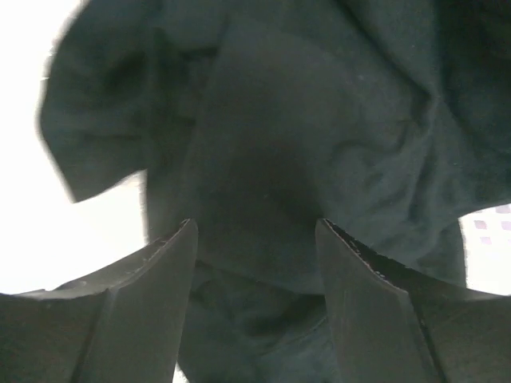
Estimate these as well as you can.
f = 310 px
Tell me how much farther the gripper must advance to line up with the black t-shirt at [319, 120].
Close to 2.4cm.
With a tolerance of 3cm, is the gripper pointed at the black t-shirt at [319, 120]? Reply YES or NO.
NO
